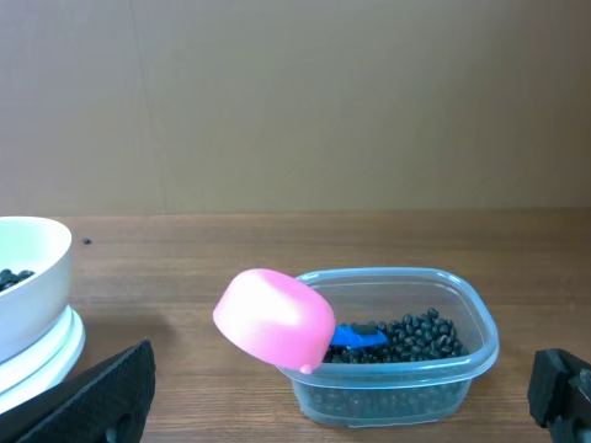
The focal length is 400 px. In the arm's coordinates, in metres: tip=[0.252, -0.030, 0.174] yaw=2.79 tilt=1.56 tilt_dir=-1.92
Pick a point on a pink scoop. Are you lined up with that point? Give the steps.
Pink scoop: pixel (272, 314)
Spot straight below the gripper: below the image
Error right in the image ≈ -0.041 m
Error up in the image ≈ 0.104 m
Image right, in the arm's axes = (cos(yaw), sin(yaw)) = (cos(2.79), sin(2.79)) = (-0.939, 0.344)
Image up, in the arm's axes = (-sin(yaw), cos(yaw)) = (-0.344, -0.939)
Move = error right · image right + error up · image up = -0.041 · (-0.939, 0.344) + 0.104 · (-0.344, -0.939) = (0.003, -0.112) m
New position = tip + move = (0.252, -0.030) + (0.003, -0.112) = (0.255, -0.142) m
Distance to move = √(0.003² + (-0.112)²) = 0.112 m
Lined up (within 0.02 m)? 0.112 ≥ 0.02, so no
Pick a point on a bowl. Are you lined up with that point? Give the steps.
Bowl: pixel (15, 244)
Spot straight below the gripper: below the image
Error right in the image ≈ -0.312 m
Error up in the image ≈ 0.249 m
Image right, in the arm's axes = (cos(yaw), sin(yaw)) = (cos(2.79), sin(2.79)) = (-0.939, 0.344)
Image up, in the arm's axes = (-sin(yaw), cos(yaw)) = (-0.344, -0.939)
Move = error right · image right + error up · image up = -0.312 · (-0.939, 0.344) + 0.249 · (-0.344, -0.939) = (0.207, -0.341) m
New position = tip + move = (0.252, -0.030) + (0.207, -0.341) = (0.459, -0.371) m
Distance to move = √(0.207² + (-0.341)²) = 0.399 m
Lined up (within 0.02 m)? 0.399 ≥ 0.02, so no
